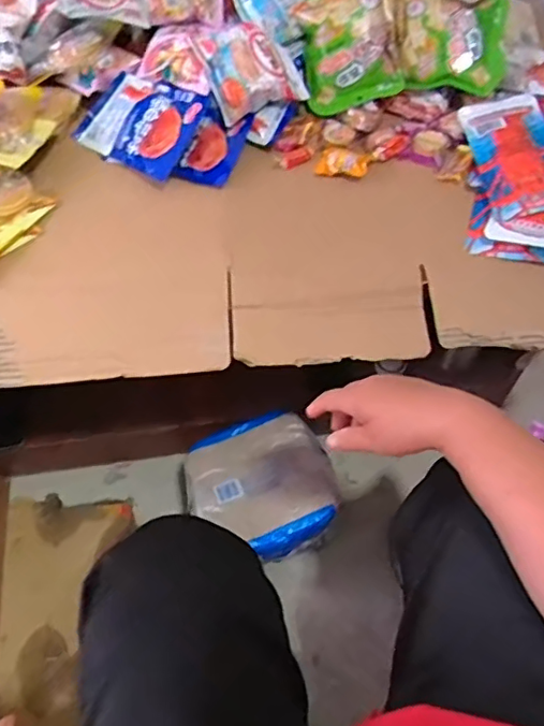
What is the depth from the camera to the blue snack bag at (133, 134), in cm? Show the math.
Edge pixels: (97, 102), (189, 145)
Real size parallel to the image plane ~ 13.1 cm
Size in pixels = sqrt((189 - 97)**2 + (145 - 102)**2) = 102 px
Focal length ~ 620 px
Depth = focal length * real size / size in pixels = 620 * 13.1 / 102 = 79.6 cm
